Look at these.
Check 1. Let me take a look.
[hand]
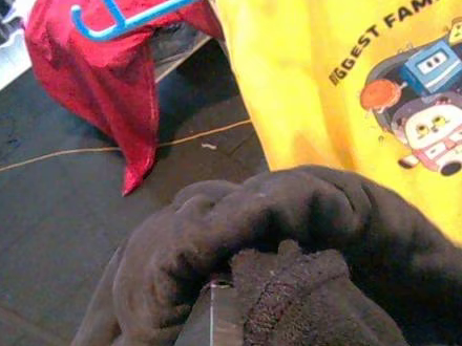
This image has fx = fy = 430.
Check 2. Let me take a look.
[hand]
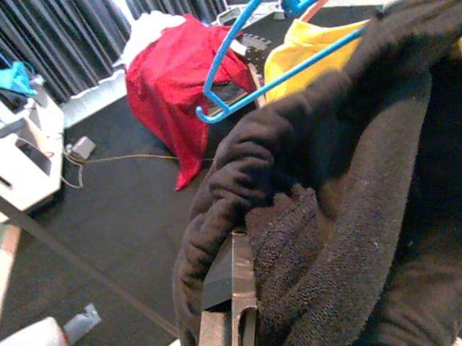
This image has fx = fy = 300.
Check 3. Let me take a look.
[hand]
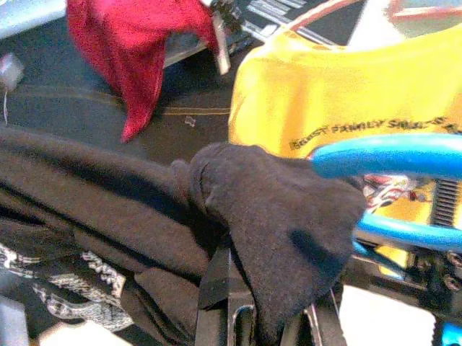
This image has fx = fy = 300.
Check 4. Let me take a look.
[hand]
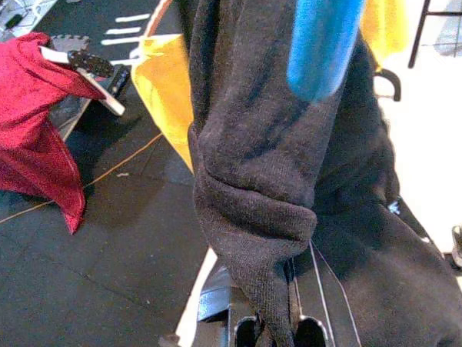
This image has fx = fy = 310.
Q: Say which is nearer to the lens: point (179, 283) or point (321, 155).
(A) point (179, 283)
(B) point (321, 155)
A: B
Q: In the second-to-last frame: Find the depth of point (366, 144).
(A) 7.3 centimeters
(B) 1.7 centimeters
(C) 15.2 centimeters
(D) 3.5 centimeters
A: A
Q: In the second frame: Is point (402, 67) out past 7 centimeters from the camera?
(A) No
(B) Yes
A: B
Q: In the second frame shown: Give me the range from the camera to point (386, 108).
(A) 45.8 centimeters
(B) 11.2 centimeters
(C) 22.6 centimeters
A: B
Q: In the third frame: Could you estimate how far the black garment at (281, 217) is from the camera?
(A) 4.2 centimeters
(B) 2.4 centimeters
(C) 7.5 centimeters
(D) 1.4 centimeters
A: C
